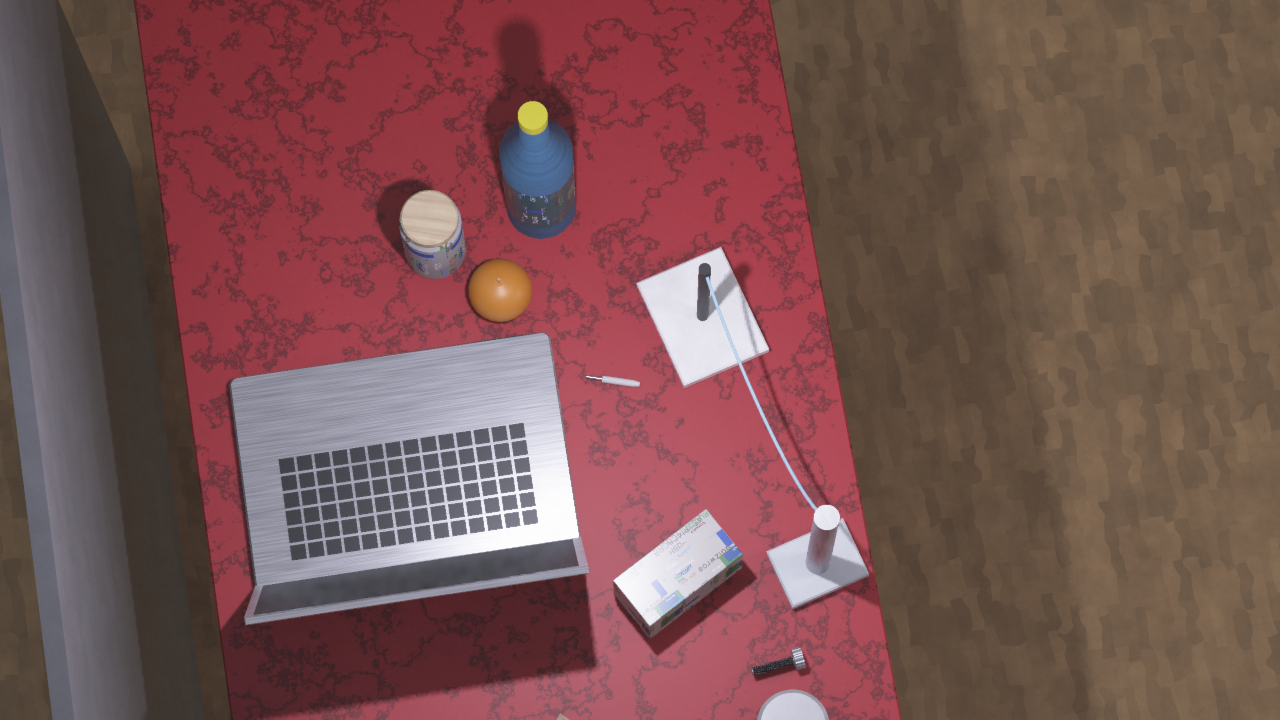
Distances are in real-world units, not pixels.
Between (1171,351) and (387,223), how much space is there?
1.304 metres

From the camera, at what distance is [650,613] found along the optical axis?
387.5cm

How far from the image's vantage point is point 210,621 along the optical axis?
482.9 cm

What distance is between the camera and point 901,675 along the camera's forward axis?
4.808 meters

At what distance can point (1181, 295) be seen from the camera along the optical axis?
16.204 ft

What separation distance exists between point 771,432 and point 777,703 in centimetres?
28.2

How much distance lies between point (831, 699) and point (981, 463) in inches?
39.92

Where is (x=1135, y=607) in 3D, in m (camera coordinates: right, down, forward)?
(0.639, 0.319, 4.830)

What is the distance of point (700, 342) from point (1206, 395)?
1.124 m

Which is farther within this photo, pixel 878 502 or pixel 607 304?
pixel 878 502

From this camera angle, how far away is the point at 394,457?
3.979 m

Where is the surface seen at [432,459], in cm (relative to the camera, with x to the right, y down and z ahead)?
(-22.0, 10.6, 397.7)

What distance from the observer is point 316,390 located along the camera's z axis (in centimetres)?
399.9

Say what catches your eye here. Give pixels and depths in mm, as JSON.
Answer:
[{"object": "bolt", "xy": [782, 663], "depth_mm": 3916}, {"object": "box", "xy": [677, 573], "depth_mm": 3886}]

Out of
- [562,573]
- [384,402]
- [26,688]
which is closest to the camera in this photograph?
[562,573]

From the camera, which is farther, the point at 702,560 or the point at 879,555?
the point at 879,555

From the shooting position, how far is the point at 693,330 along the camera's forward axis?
401.1cm

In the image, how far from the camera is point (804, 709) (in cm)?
380.8
